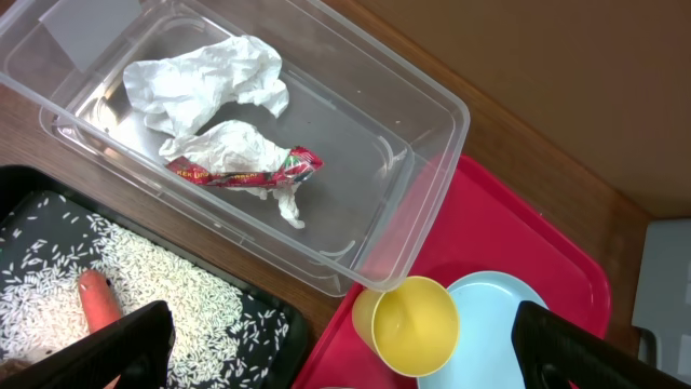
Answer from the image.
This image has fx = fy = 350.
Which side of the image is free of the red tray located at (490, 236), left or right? Left.
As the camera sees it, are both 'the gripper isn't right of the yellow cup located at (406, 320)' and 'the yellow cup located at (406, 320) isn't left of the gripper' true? Yes.
